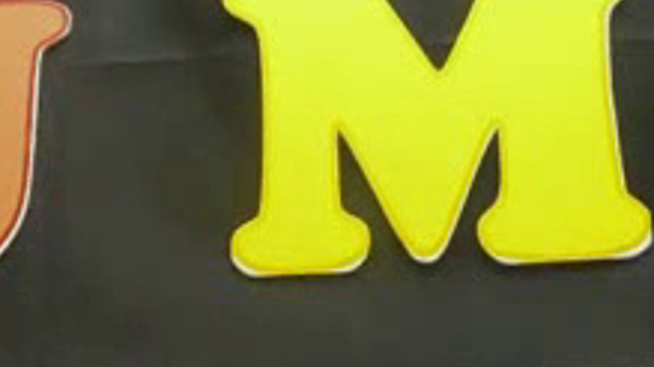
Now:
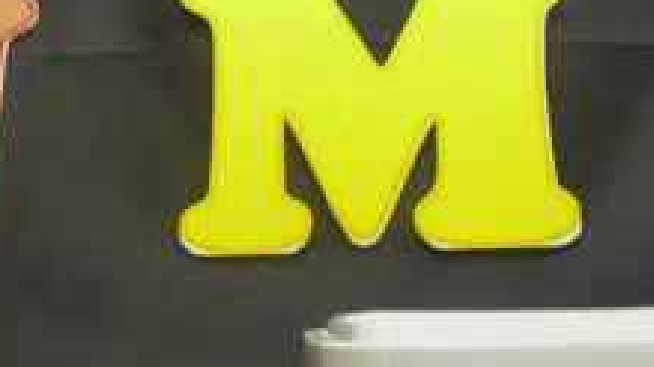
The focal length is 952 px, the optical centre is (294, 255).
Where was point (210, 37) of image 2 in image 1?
[256, 43]
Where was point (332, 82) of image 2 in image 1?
[387, 88]
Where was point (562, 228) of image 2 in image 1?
[632, 238]
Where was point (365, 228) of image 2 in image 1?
[426, 244]
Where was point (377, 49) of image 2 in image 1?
[434, 52]
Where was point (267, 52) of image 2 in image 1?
[317, 58]
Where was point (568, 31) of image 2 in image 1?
[632, 28]
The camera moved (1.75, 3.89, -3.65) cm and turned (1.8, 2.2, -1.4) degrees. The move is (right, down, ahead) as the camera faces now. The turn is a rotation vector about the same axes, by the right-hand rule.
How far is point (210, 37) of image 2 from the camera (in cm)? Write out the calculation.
Same point in image 1: (256, 43)
Lens distortion: too large to triangulate
Depth ≈ 75.6 cm
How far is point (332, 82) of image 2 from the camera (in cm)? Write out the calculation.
Same point in image 1: (387, 88)
Lens distortion: too large to triangulate
Depth ≈ 74.9 cm
